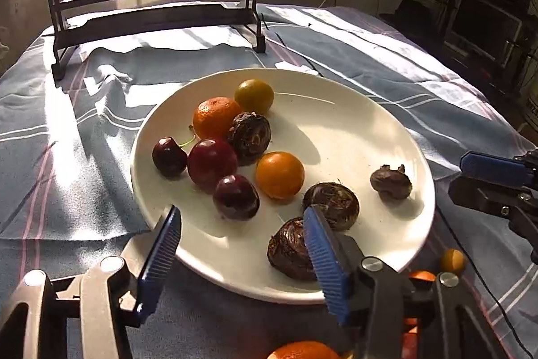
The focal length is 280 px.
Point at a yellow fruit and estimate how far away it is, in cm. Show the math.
Position in the image: (253, 96)
Edges: (235, 91), (273, 99)
Size in the image = sqrt((273 - 235)^2 + (99 - 91)^2) = 39 px
Real size ≈ 4.1 cm
Distance = focal length * real size / size in the image = 280 * 4.1 / 39 = 29.4 cm
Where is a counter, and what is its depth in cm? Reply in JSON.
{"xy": [21, 190], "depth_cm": 19.2}
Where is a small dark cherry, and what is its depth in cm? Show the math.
Position in the image: (169, 156)
Edges: (155, 144), (182, 173)
Size in the image = sqrt((182 - 155)^2 + (173 - 144)^2) = 40 px
Real size ≈ 3.1 cm
Distance = focal length * real size / size in the image = 280 * 3.1 / 40 = 21.7 cm
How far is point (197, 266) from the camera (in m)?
0.137
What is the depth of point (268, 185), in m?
0.197
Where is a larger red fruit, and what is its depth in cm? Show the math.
Position in the image: (212, 164)
Edges: (191, 178), (231, 145)
Size in the image = sqrt((231 - 191)^2 + (178 - 145)^2) = 52 px
Real size ≈ 3.8 cm
Distance = focal length * real size / size in the image = 280 * 3.8 / 52 = 20.5 cm
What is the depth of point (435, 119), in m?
0.334
